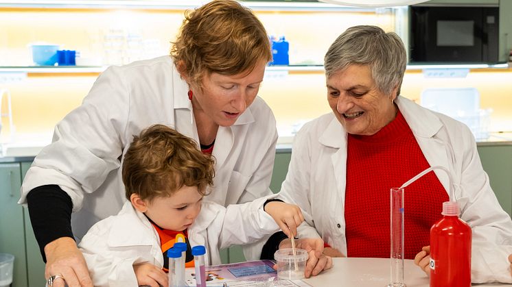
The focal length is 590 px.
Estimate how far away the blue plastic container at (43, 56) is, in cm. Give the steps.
Edges: (31, 47), (59, 47)
Physical size ≈ 18.1 cm
Apparent size = 59 - 31 = 28 px
Distance = focal length × physical size / apparent size = 590 × 18.1 / 28 = 381.4 cm
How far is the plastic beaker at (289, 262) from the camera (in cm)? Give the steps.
Edges: (274, 257), (308, 257)
Physical size ≈ 8.9 cm
Apparent size = 308 - 274 = 34 px
Distance = focal length × physical size / apparent size = 590 × 8.9 / 34 = 154.4 cm
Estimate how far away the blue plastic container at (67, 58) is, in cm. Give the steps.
Edges: (57, 57), (75, 57)
Physical size ≈ 12.1 cm
Apparent size = 75 - 57 = 18 px
Distance = focal length × physical size / apparent size = 590 × 12.1 / 18 = 396.6 cm
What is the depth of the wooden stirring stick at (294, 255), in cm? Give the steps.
Edges: (292, 235), (296, 270)
Physical size ≈ 9.5 cm
Apparent size = √((296 - 292)² + (270 - 235)²) = 35 px
Distance = focal length × physical size / apparent size = 590 × 9.5 / 35 = 160.1 cm
